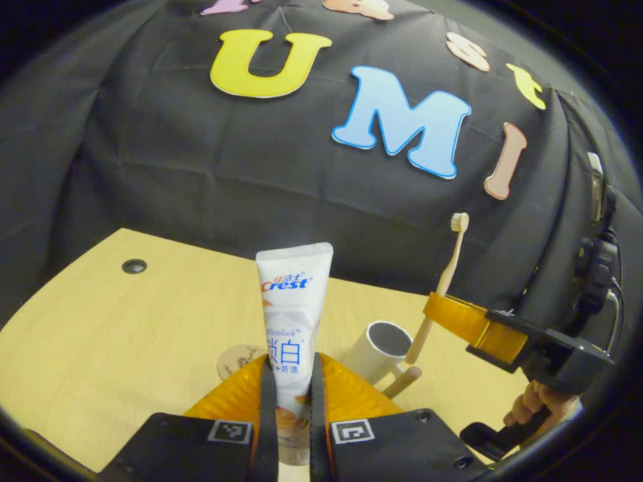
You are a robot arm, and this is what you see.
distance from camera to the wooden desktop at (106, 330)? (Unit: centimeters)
Its depth is about 25.8 centimeters.
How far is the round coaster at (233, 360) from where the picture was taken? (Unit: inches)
Depth: 13.2 inches.
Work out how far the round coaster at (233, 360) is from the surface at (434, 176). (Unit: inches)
Somewhere around 32.2 inches.
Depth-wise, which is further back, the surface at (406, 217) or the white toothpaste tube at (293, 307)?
It would be the surface at (406, 217).
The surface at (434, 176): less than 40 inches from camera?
yes
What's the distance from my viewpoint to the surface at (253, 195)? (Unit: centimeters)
Its depth is about 71.3 centimeters.
